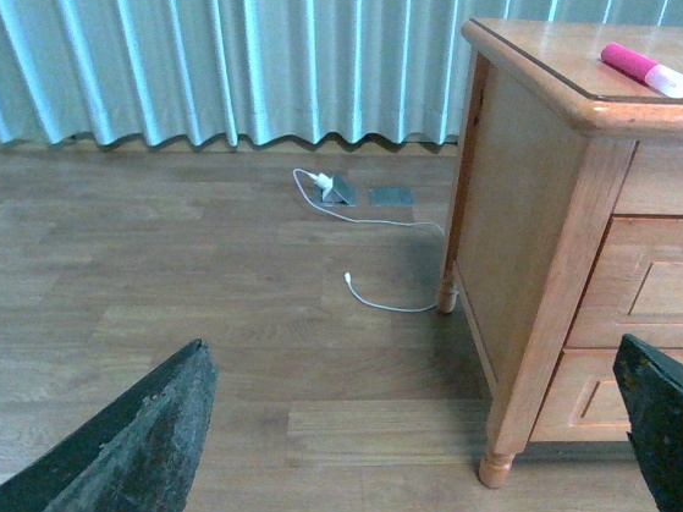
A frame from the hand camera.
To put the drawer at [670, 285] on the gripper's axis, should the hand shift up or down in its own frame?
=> Down
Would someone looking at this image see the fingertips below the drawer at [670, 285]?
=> Yes
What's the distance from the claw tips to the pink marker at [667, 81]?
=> 36.2 centimetres
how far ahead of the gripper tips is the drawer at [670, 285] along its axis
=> 30.1 centimetres
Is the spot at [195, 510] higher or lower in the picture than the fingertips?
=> Lower
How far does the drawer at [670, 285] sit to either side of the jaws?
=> Right 27.9 centimetres
